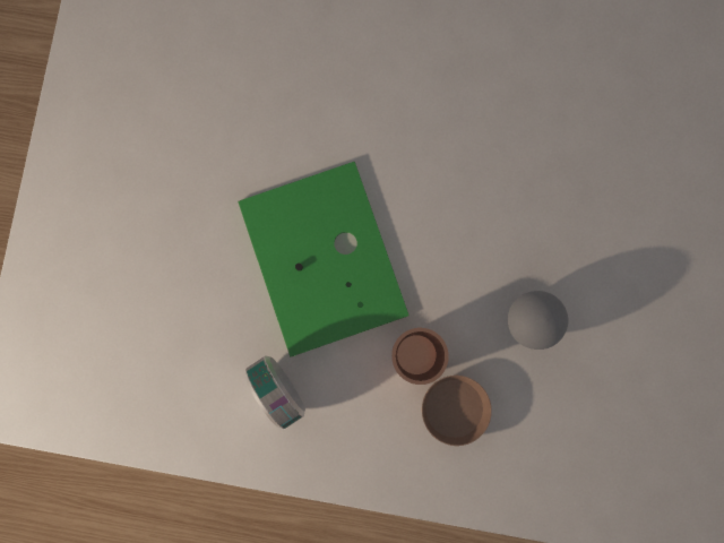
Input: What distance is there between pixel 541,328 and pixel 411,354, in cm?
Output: 16.4 cm.
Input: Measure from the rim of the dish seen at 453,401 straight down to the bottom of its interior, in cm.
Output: 2.2 cm.
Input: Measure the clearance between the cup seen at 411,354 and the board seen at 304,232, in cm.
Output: 1.9 cm.
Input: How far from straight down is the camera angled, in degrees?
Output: 5 degrees.
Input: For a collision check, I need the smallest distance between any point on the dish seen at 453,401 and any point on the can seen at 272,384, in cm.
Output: 14.0 cm.
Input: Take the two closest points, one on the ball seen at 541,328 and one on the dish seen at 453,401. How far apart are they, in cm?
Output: 6.9 cm.
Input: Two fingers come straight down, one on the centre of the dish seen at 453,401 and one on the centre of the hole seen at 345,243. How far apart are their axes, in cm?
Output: 24.6 cm.
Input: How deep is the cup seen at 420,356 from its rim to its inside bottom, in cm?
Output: 5.9 cm.
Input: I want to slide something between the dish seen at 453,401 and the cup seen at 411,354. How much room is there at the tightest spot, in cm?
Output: 0.8 cm.
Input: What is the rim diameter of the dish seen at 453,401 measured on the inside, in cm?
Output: 8.2 cm.
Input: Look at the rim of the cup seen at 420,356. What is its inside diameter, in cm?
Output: 5.7 cm.
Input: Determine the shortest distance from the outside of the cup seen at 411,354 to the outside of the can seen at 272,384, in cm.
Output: 11.7 cm.
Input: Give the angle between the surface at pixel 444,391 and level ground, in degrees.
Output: 0 degrees.
